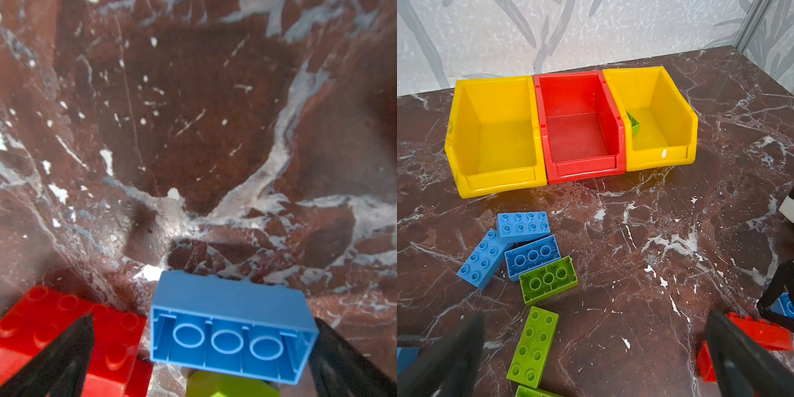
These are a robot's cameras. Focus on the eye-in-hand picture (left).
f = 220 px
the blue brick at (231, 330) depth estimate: 0.09 metres
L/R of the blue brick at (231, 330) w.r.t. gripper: right
